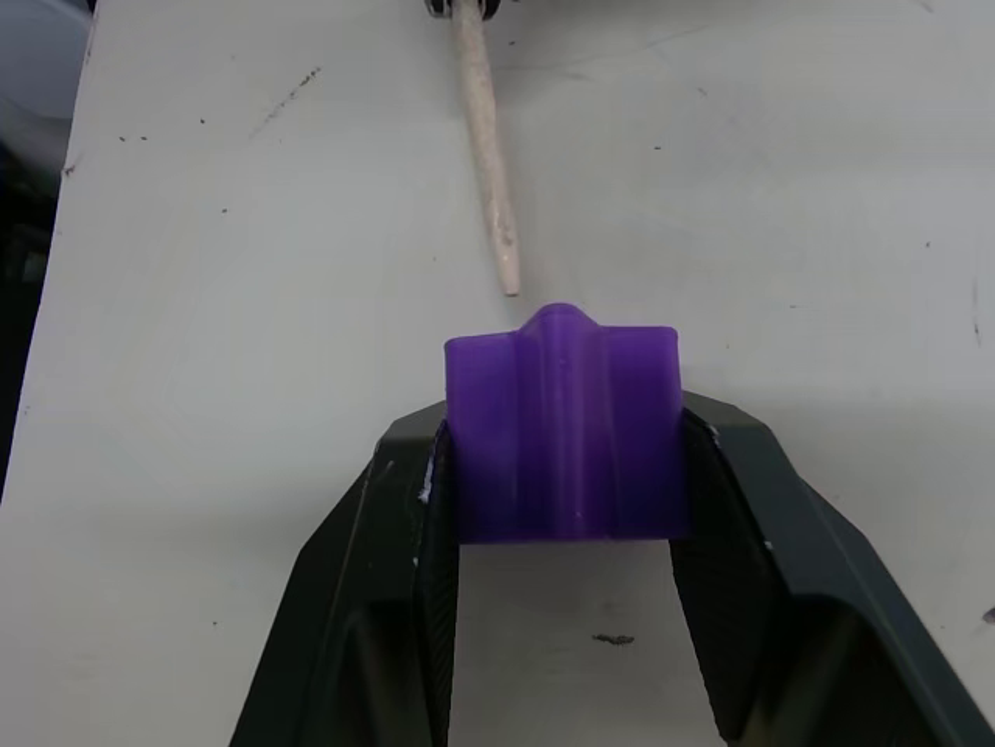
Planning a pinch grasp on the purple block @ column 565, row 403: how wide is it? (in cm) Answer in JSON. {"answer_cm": 3.0}
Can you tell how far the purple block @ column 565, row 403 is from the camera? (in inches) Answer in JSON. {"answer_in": 2.9}
